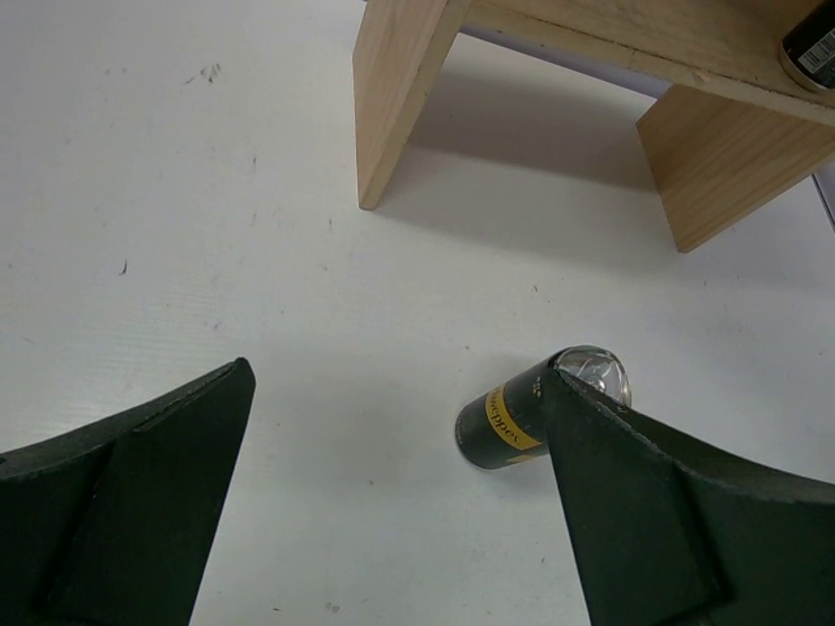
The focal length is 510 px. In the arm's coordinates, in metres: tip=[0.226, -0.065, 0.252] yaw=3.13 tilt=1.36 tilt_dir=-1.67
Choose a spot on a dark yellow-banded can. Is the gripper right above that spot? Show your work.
Dark yellow-banded can: at (500, 429)
Spot straight below the gripper: (284, 486)
Gap right in the picture ≈ 0.128 m
Gap up in the picture ≈ 0.034 m
Picture right, in the arm's axes = (cos(yaw), sin(yaw)) = (cos(3.13), sin(3.13)) = (-1.000, 0.012)
Picture up, in the arm's axes = (-sin(yaw), cos(yaw)) = (-0.012, -1.000)
Move = gap right × picture right + gap up × picture up = 0.128 × (-1.000, 0.012) + 0.034 × (-0.012, -1.000) = (-0.128, -0.032) m
Goal = tip + move = (0.226, -0.065) + (-0.128, -0.032) = (0.098, -0.097) m
Distance to move = √((-0.128)² + (-0.032)²) = 0.132 m
Lined up (within 0.02 m)? 0.132 ≥ 0.02, so no
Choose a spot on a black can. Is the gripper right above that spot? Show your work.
Black can: at (806, 51)
Spot straight below the gripper: (284, 486)
Gap right in the picture ≈ 0.313 m
Gap up in the picture ≈ 0.298 m
Picture right, in the arm's axes = (cos(yaw), sin(yaw)) = (cos(3.13), sin(3.13)) = (-1.000, 0.012)
Picture up, in the arm's axes = (-sin(yaw), cos(yaw)) = (-0.012, -1.000)
Move = gap right × picture right + gap up × picture up = 0.313 × (-1.000, 0.012) + 0.298 × (-0.012, -1.000) = (-0.317, -0.294) m
Goal = tip + move = (0.226, -0.065) + (-0.317, -0.294) = (-0.091, -0.359) m
Distance to move = √((-0.317)² + (-0.294)²) = 0.432 m
Lined up (within 0.02 m)? 0.432 ≥ 0.02, so no
